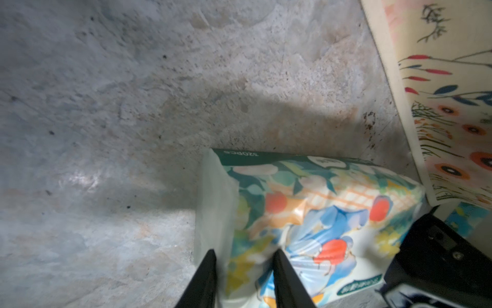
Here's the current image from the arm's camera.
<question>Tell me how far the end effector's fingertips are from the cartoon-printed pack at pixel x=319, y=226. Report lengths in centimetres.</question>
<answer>Approximately 4.3 cm.</answer>
